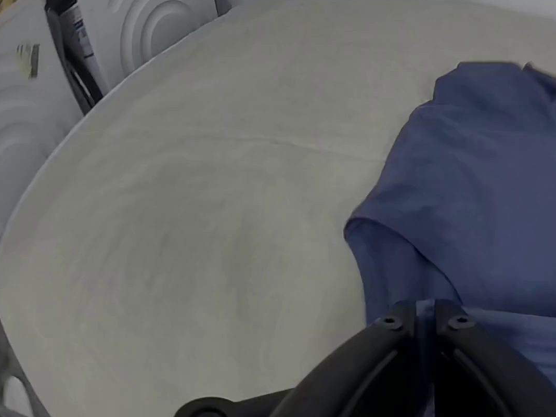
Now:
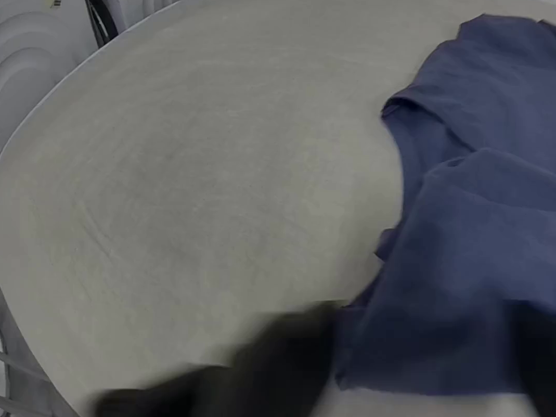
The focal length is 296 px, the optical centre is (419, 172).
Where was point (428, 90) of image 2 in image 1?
[395, 194]
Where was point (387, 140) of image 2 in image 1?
[350, 265]
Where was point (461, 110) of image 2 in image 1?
[432, 217]
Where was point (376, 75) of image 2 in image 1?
[341, 170]
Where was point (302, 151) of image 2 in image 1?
[266, 287]
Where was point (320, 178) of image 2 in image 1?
[285, 320]
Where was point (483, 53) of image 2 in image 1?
[461, 121]
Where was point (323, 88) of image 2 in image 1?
[285, 196]
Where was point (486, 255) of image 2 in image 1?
hidden
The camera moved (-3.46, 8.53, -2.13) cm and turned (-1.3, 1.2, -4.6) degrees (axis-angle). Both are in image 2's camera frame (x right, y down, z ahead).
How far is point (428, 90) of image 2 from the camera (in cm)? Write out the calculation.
Same point in image 1: (395, 194)
Lens distortion: small
With the camera's turn undone = (395, 194) rotated by (1.3, -1.2, 4.6) degrees = (387, 185)
Shift in y = 185 − 90 = 95 px
Pixels from centre = 185 − 172 = 13 px
Depth = (focal length × move down − pixels from centre × move ahead) ÷ shift = (296 × 8.53 − 13 × (-2.13)) ÷ 95 = (2524.88 − (-27.69)) ÷ 95 = 2552.57 ÷ 95 = 26.9 cm
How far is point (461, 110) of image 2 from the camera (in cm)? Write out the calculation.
Same point in image 1: (432, 217)
Lens distortion: small
With the camera's turn undone = (432, 217) rotated by (1.3, -1.2, 4.6) degrees = (422, 211)
Shift in y = 211 − 110 = 101 px
Pixels from centre = 211 − 172 = 39 px
Depth = (focal length × move down − pixels from centre × move ahead) ÷ shift = (296 × 8.53 − 39 × (-2.13)) ÷ 101 = (2524.88 − (-83.07)) ÷ 101 = 2607.95 ÷ 101 = 25.8 cm
